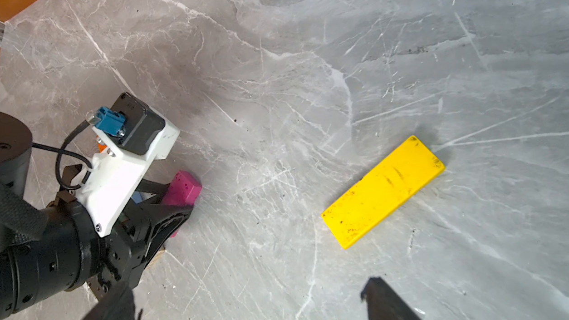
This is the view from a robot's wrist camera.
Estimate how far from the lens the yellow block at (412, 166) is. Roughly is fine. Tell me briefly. 9in.
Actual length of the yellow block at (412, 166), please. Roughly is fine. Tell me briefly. 4in, roughly.
